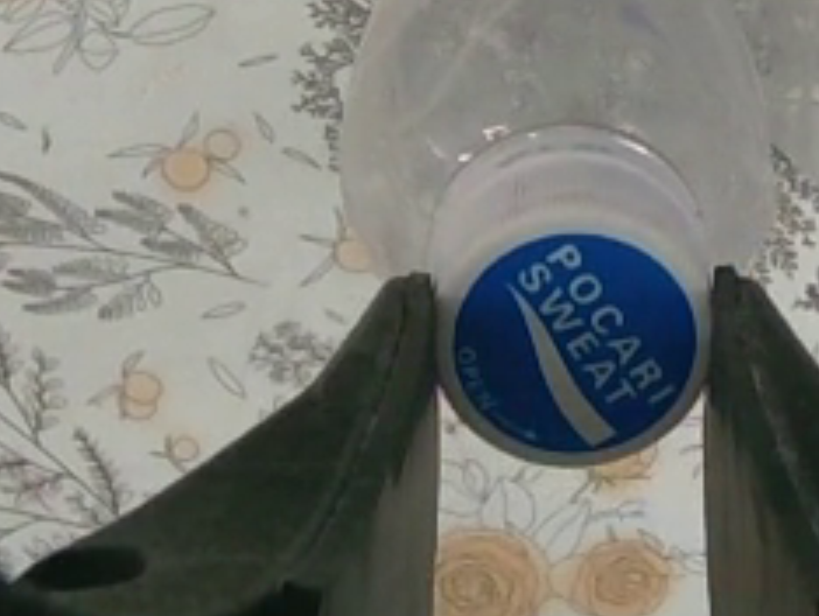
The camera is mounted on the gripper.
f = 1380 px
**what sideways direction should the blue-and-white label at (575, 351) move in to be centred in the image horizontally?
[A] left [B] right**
[A] left

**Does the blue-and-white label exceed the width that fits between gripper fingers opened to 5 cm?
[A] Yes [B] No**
[B] No

